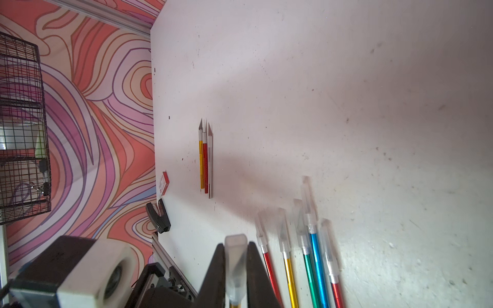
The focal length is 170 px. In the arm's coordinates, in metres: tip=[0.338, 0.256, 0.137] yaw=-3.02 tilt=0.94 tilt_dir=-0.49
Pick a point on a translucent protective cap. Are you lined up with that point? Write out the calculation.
Translucent protective cap: pixel (285, 246)
Spot straight below the gripper: (239, 252)
Error right in the picture ≈ -0.051 m (measured in the arm's xy plane; from this camera angle, the point appears right of the landing spot)
Error up in the picture ≈ -0.052 m (measured in the arm's xy plane; from this camera angle, the point appears above the landing spot)
Picture right, in the arm's axes = (cos(yaw), sin(yaw)) = (cos(-3.02), sin(-3.02)) = (-0.993, -0.121)
Picture up, in the arm's axes = (-sin(yaw), cos(yaw)) = (0.121, -0.993)
Move = error right × picture right + error up × picture up = -0.051 × (-0.993, -0.121) + (-0.052) × (0.121, -0.993) = (0.044, 0.058) m
Goal = tip + move = (0.338, 0.256) + (0.044, 0.058) = (0.382, 0.314) m
Length of the move = √(0.044² + 0.058²) = 0.073 m
Lined up (within 0.02 m)? 0.073 ≥ 0.02, so no
